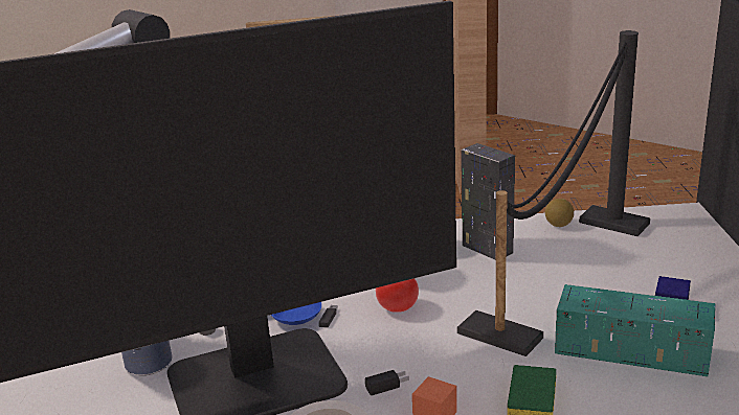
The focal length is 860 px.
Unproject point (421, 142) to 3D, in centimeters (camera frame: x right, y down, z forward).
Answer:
(6.8, -8.5, 113.0)

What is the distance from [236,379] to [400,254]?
280 mm

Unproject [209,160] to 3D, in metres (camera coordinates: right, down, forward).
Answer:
(-0.189, -0.056, 1.033)

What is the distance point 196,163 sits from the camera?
1029 mm

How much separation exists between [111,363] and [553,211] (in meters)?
0.78

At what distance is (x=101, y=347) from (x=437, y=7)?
0.59 metres

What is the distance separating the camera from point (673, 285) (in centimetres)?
126.9

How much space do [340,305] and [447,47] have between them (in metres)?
0.46

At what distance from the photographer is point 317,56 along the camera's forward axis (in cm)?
103.3

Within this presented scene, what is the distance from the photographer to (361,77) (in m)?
1.06

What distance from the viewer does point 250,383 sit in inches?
45.76

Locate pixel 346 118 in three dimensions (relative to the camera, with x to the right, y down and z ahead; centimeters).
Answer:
(-2.8, -11.1, 107.8)

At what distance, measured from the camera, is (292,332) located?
126.7 centimetres

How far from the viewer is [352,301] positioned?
4.450 ft

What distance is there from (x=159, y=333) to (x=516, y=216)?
50.0cm

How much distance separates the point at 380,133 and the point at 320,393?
350 mm

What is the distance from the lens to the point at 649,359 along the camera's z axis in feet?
3.76

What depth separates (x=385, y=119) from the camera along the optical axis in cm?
109.8
